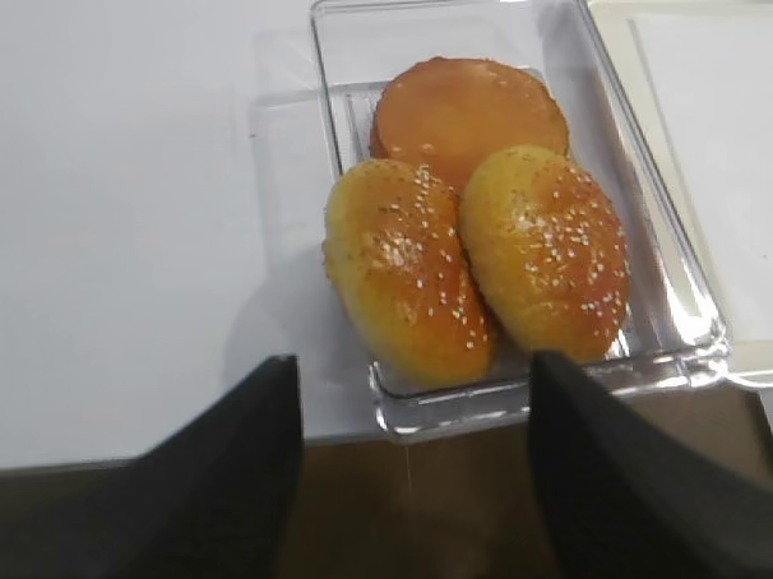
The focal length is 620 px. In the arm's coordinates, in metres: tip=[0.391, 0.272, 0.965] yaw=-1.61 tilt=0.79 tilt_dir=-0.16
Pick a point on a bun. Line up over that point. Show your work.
Bun: pixel (542, 235)
Where the gripper would land: (336, 536)
Offset right in the image ≈ 0.058 m
Offset up in the image ≈ 0.080 m
Image right, in the arm's axes = (cos(yaw), sin(yaw)) = (cos(-1.61), sin(-1.61)) = (-0.039, -0.999)
Image up, in the arm's axes = (-sin(yaw), cos(yaw)) = (0.999, -0.039)
Move = offset right × image right + offset up × image up = 0.058 × (-0.039, -0.999) + 0.080 × (0.999, -0.039) = (0.078, -0.061) m
Goal = tip + move = (0.391, 0.272) + (0.078, -0.061) = (0.469, 0.211) m
Length of the move = √(0.078² + (-0.061)²) = 0.099 m
Lined up before moving (within 0.02 m)? 0.099 ≥ 0.02, so no
